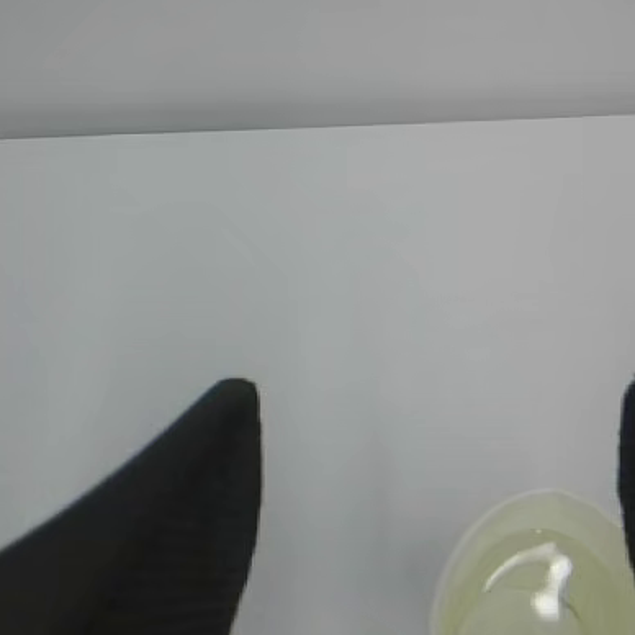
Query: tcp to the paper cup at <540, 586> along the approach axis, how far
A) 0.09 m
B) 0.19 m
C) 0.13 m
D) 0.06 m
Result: C
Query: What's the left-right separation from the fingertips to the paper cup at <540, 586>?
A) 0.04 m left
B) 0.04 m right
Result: B
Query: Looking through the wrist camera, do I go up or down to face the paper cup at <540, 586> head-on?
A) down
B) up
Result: A
